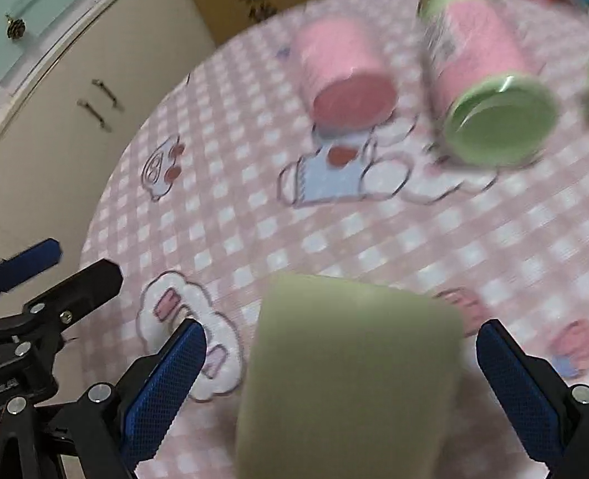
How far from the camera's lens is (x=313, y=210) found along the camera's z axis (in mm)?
205

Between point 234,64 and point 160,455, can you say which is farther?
point 234,64

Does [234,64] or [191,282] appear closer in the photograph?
[191,282]

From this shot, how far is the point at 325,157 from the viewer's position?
0.22m

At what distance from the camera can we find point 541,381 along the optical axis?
0.07 meters

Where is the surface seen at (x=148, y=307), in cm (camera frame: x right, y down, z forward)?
(-10.0, 4.6, 21.6)

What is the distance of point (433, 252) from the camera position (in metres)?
0.17

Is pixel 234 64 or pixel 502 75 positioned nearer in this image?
pixel 502 75

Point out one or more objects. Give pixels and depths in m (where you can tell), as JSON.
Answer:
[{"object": "green lid", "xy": [501, 124], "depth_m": 0.142}, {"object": "pink checked table", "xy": [533, 255], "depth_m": 0.146}, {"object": "pink cup", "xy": [343, 71], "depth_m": 0.176}, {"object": "pale green cup", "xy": [348, 420]}]

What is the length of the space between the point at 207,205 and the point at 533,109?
21.0cm

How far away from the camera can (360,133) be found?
0.22 meters

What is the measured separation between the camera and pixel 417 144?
0.20 m

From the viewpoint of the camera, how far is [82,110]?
0.67 metres

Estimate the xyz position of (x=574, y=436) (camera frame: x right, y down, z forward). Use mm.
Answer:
(56, 42, 44)

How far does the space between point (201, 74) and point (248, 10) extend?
750mm

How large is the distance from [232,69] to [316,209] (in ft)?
0.66

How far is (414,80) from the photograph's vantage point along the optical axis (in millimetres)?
226

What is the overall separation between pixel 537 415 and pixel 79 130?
0.89 m
